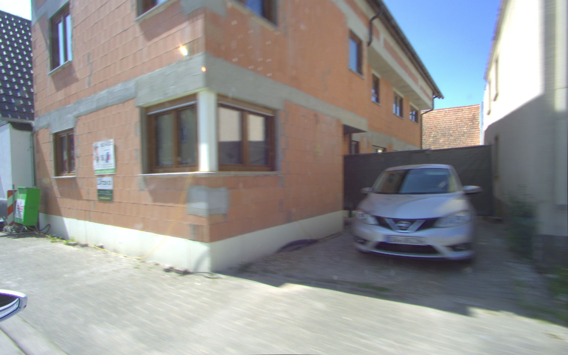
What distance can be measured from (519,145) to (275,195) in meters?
4.92

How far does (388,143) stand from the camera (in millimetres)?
14367

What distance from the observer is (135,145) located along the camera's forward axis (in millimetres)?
5513

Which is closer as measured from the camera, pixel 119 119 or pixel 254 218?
pixel 254 218

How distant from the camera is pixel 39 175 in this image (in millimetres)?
8879

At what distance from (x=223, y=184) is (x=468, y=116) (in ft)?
124

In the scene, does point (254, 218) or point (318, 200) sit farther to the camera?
point (318, 200)

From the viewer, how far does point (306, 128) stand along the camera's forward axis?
6.68 metres

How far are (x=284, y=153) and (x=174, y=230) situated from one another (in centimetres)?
253

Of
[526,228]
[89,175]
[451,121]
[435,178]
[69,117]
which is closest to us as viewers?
[526,228]

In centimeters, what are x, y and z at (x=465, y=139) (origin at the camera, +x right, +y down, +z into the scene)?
(2032, -469, 3254)

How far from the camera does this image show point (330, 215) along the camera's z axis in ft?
25.0

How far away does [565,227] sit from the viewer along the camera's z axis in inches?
156

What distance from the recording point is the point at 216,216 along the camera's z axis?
4534 millimetres

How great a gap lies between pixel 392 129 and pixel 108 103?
12.8 metres

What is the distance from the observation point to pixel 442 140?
111ft

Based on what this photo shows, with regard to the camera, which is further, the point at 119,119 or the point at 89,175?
the point at 89,175

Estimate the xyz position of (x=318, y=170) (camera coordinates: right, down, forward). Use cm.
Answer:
(83, -28, 710)

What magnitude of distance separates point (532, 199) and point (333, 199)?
4.26 m

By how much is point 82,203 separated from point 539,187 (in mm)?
9143

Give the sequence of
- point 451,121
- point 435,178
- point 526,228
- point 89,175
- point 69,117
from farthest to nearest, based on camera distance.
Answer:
1. point 451,121
2. point 69,117
3. point 89,175
4. point 435,178
5. point 526,228

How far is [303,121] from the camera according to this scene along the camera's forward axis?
6549 millimetres

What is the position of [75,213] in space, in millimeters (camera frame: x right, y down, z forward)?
(-5309, 737, 7370)
